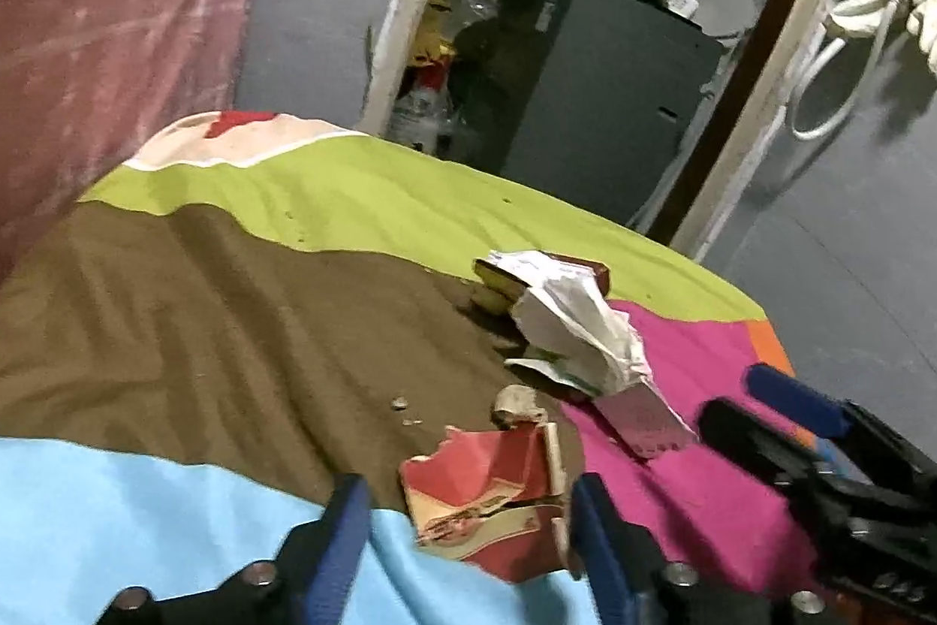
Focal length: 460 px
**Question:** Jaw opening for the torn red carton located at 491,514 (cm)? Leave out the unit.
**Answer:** 4.3

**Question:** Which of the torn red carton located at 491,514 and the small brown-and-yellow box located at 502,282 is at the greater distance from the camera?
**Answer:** small brown-and-yellow box

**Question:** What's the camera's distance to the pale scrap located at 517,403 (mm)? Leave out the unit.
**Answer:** 171

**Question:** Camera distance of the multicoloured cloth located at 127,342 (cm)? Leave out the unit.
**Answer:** 13.4

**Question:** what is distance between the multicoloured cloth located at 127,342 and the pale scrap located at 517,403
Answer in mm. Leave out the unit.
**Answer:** 149

